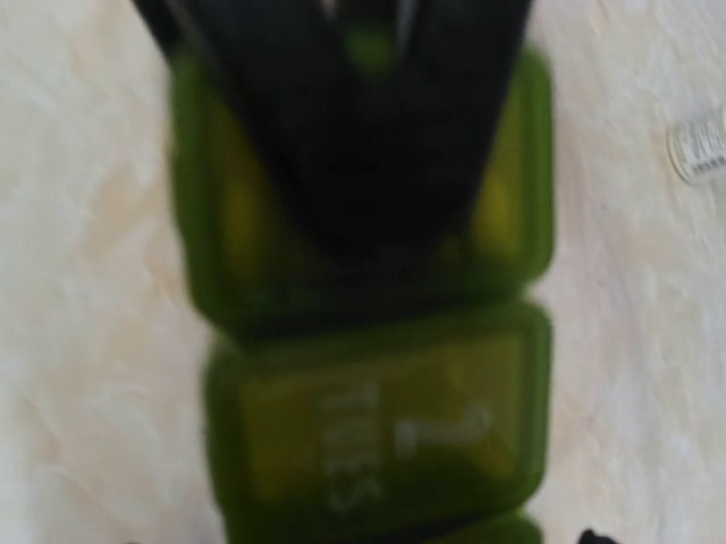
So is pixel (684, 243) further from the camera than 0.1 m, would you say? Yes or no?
yes
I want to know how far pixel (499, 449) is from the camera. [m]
Around 0.065 m.
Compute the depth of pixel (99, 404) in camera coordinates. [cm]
Looks like 13.9 cm.
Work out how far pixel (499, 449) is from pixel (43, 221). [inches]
Around 5.1 in, point to point.
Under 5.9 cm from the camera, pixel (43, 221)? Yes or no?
no
